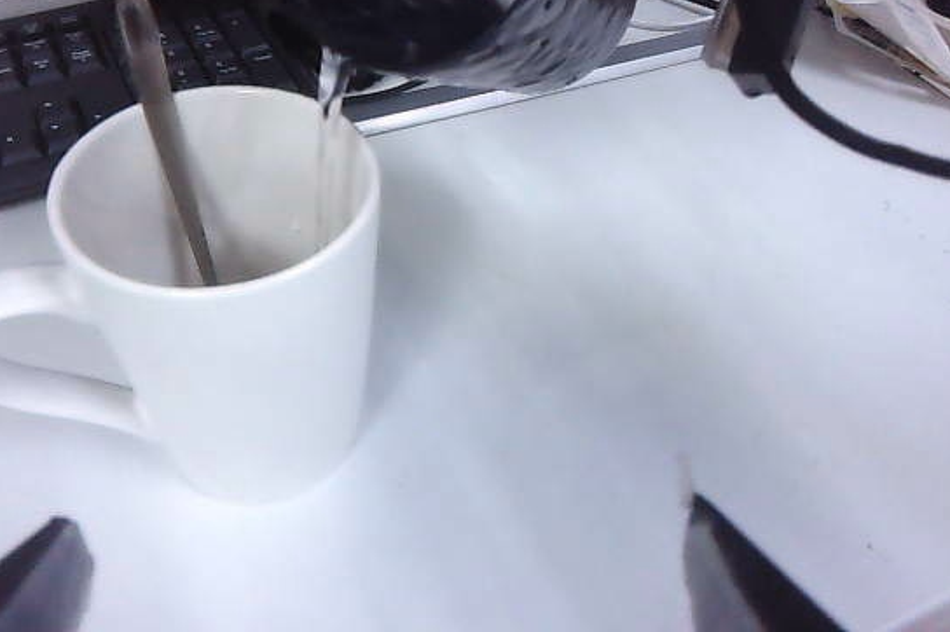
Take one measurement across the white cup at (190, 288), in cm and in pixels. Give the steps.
Real span: about 12.1 cm
Edges: (130, 431), (275, 91)
Apparent span = sqrt((275 - 130)^2 + (431 - 91)^2) = 370 px
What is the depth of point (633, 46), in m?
0.49
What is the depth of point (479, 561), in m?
0.27
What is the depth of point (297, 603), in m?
0.25
